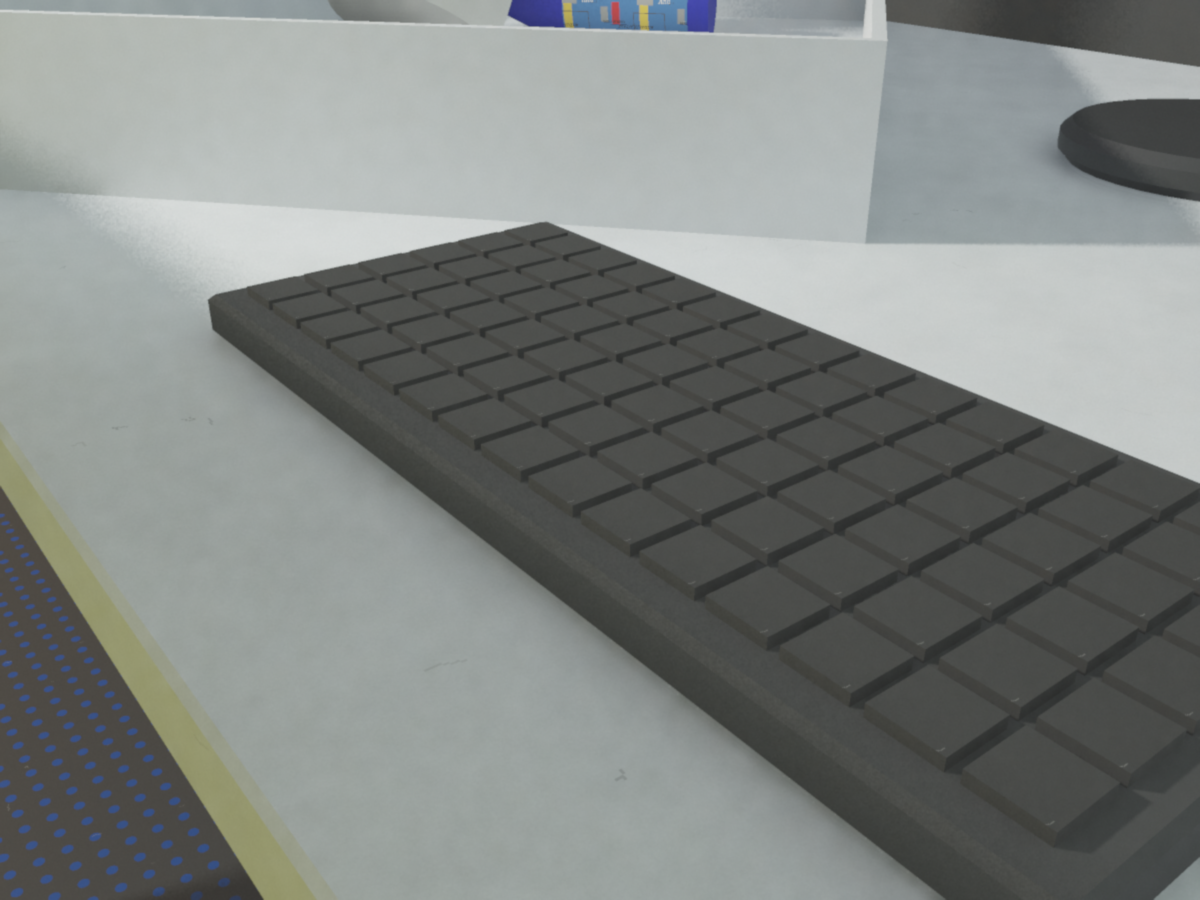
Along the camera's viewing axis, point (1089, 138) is 54cm out.
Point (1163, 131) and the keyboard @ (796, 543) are 42cm apart.
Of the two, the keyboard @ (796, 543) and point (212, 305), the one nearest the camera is the keyboard @ (796, 543).
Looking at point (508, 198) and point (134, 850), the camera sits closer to point (508, 198).
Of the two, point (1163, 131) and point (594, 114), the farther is point (1163, 131).
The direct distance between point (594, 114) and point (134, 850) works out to 112cm.
